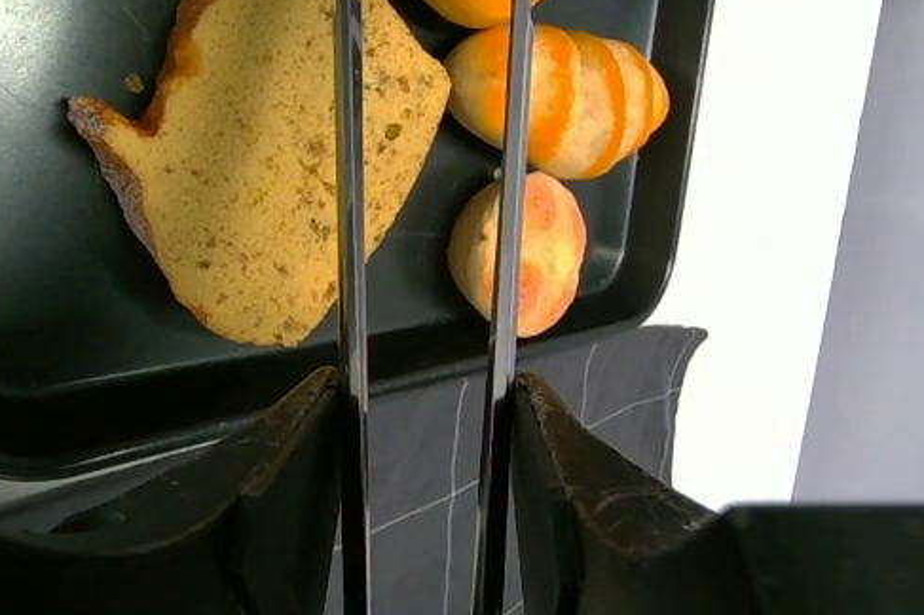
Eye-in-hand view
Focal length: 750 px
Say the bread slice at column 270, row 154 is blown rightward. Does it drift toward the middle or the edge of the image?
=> The middle
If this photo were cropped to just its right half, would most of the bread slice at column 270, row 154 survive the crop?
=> No
